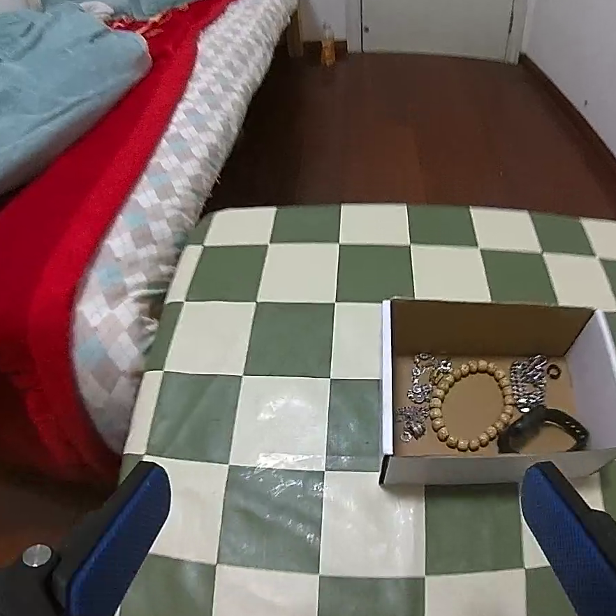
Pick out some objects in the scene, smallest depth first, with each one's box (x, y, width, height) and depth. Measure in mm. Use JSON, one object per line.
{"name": "black wristband", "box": [497, 408, 92, 45], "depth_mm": 280}
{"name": "wooden bead bracelet", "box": [430, 360, 85, 92], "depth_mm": 322}

